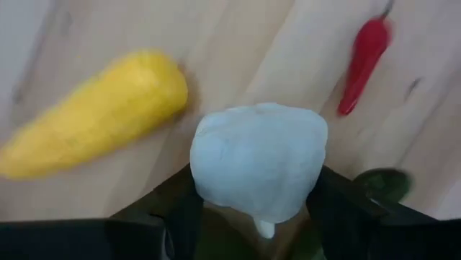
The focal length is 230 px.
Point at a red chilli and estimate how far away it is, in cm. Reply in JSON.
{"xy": [364, 65], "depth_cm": 12.2}
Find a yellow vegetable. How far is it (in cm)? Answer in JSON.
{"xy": [94, 123], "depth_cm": 11.0}
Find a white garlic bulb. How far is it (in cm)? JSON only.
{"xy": [258, 162], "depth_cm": 8.7}
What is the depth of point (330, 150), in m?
0.135
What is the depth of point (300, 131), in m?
0.094
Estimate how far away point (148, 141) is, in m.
0.144
